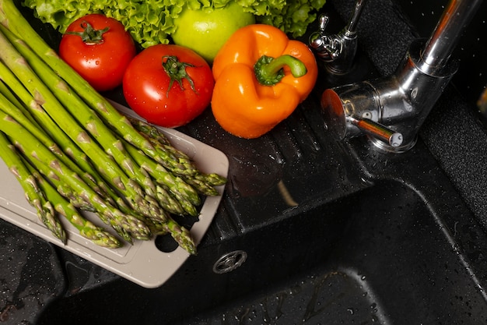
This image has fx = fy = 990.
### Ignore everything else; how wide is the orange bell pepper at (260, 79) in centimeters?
approximately 8.0cm

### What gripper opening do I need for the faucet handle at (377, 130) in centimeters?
approximately 1.2cm

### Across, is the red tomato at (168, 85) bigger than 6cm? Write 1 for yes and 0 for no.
1

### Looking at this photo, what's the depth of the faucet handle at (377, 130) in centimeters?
approximately 80.7cm

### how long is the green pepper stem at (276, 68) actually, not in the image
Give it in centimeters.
approximately 4.2cm

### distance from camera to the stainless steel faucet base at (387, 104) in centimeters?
approximately 83.3cm

